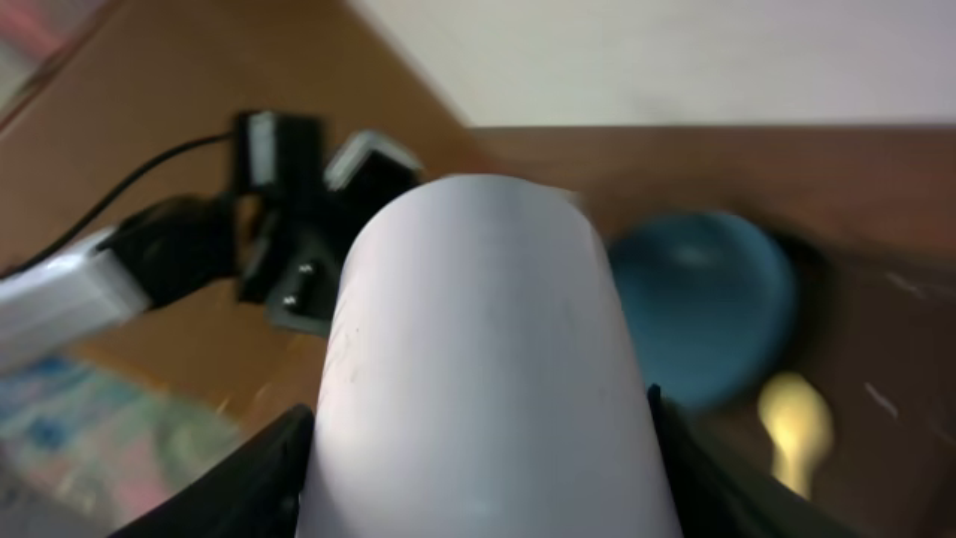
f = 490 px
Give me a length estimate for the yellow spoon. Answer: Around 3.1 inches.
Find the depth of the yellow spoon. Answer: Around 13.0 inches.
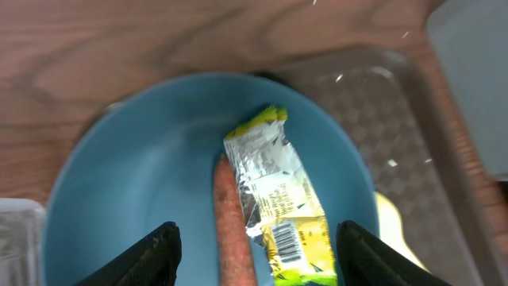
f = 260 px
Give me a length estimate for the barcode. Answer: Around 1.0 inches.
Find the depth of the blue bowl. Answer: Around 7.5 inches.
